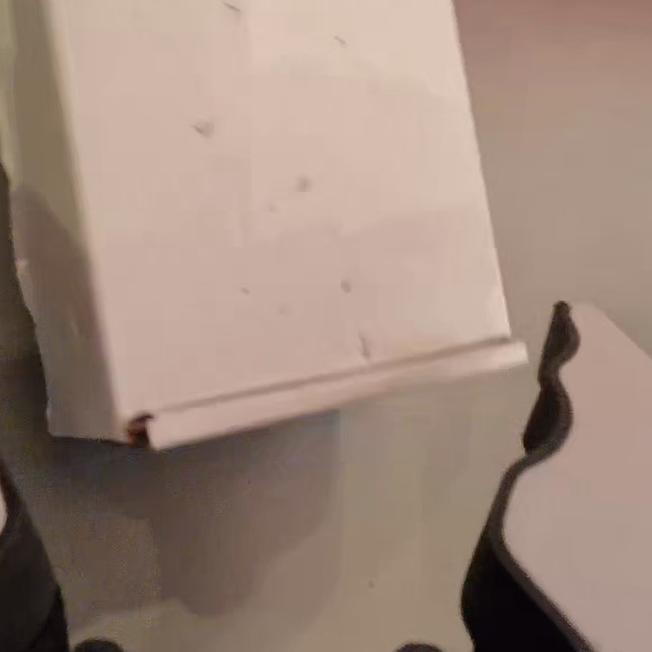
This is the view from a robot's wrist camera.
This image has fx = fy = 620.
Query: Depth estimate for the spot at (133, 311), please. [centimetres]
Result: 10.9
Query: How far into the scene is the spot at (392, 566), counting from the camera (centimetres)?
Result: 20.0
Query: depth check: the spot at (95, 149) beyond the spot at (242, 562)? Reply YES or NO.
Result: NO
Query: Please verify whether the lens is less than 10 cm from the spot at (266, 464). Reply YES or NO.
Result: NO
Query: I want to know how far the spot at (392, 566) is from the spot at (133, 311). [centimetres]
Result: 13.3
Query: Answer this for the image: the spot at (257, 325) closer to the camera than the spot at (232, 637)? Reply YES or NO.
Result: YES
